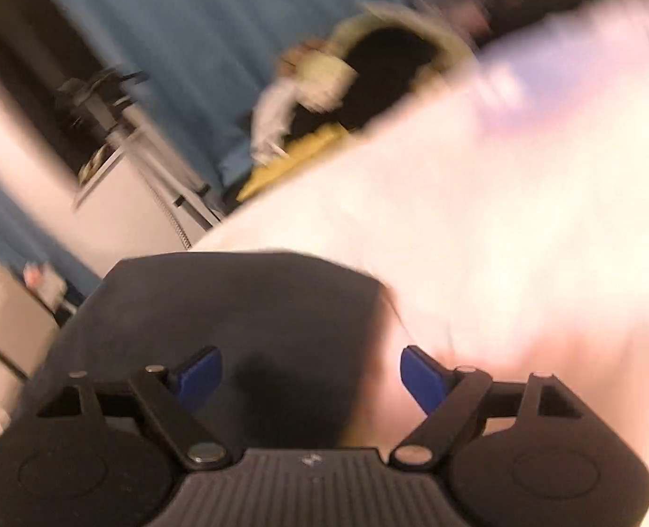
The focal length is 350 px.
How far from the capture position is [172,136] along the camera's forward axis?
110.8 centimetres

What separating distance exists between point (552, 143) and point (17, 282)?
62.63 inches

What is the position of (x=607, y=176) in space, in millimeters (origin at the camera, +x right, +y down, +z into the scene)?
(202, -63, 184)

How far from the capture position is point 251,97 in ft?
4.168

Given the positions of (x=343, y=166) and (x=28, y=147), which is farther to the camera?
(x=28, y=147)

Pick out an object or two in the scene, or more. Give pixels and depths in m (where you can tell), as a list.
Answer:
- black garment (234,303)
- bed (506,246): 0.214 m

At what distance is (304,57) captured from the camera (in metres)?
1.075

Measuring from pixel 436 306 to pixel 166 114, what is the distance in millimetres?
1318

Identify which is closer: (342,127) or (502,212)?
(502,212)

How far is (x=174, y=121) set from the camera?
3.943 ft

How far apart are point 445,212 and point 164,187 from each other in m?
1.154

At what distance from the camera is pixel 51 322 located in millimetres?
1105

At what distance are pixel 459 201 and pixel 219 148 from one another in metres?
1.288

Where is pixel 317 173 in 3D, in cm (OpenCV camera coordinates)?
(-0.8, -10.5, 40.4)

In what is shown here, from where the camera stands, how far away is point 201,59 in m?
1.130

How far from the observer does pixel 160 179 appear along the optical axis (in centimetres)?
115.7

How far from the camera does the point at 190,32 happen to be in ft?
3.457

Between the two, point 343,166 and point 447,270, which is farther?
point 343,166
